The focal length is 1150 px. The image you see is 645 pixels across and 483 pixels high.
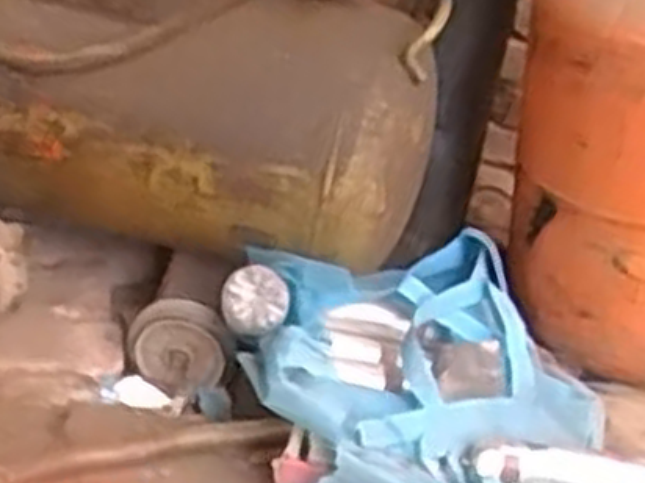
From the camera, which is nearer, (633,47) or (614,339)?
(633,47)

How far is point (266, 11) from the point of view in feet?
3.610

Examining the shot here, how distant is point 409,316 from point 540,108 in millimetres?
245

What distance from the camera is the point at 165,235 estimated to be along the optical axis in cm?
115.3

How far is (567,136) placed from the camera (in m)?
1.126

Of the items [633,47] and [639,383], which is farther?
[639,383]

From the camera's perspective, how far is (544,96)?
114.0 cm

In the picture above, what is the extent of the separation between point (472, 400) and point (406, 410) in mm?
83

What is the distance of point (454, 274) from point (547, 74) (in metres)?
0.224

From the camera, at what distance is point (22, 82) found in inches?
43.02

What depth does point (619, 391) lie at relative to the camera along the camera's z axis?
1214 mm

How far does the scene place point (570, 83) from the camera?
110.5cm

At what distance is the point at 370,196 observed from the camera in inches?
42.56

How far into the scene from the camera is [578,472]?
1.074 metres

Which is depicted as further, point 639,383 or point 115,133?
point 639,383

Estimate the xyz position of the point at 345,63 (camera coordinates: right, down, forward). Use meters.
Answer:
(0.021, -0.168, 1.091)

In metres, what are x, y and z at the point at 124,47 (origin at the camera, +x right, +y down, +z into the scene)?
(-0.187, -0.184, 1.085)

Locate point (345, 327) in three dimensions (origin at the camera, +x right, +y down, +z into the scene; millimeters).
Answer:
(23, 88, 1170)

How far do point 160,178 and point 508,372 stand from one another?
0.387 metres

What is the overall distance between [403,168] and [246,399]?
30.3 centimetres

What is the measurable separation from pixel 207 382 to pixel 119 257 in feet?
0.762
